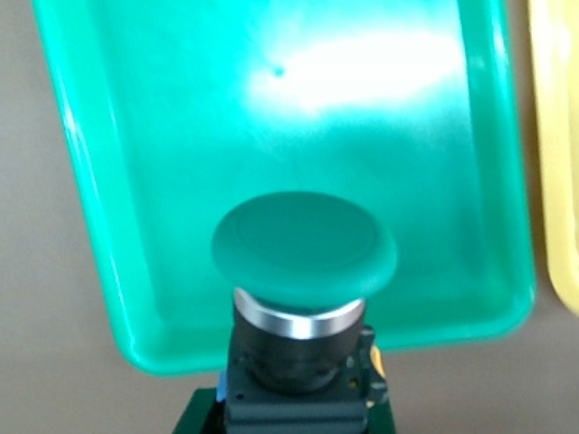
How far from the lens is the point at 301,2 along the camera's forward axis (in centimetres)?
32.3

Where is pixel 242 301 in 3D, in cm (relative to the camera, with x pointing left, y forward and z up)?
(1.0, 12.9, -1.9)

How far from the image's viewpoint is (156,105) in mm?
347

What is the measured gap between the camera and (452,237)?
1.099 feet

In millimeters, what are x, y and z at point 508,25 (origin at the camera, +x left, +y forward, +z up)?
(-116, 293, 101)

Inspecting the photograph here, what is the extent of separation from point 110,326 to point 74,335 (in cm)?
4.7

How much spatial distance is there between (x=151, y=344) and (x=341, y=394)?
25.4cm

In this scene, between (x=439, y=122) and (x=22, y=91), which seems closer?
(x=439, y=122)

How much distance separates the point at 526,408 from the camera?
349 mm

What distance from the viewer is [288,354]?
0.125 m

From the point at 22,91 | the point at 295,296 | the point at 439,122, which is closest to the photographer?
the point at 295,296

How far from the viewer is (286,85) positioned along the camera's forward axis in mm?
333

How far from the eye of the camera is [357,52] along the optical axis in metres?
0.323

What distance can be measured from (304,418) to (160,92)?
258mm

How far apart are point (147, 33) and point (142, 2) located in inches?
0.69

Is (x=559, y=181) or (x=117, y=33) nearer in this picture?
(x=559, y=181)

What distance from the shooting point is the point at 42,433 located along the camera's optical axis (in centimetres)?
40.9

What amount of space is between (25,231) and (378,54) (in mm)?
248

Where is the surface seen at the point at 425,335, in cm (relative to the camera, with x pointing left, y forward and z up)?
(-7.9, 32.6, -6.8)

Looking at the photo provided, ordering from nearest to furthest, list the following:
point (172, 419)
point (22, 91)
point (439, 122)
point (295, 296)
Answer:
point (295, 296) → point (439, 122) → point (22, 91) → point (172, 419)

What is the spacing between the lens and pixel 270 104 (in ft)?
1.103

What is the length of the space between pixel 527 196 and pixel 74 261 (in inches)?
11.11

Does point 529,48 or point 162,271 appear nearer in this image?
point 529,48
